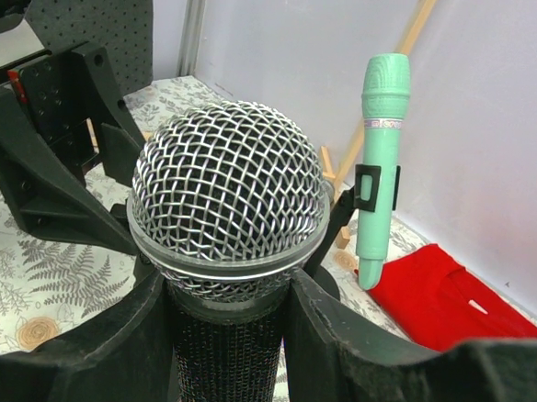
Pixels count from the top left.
the mint-green microphone at [388, 74] aperture needed: 4.0 cm.
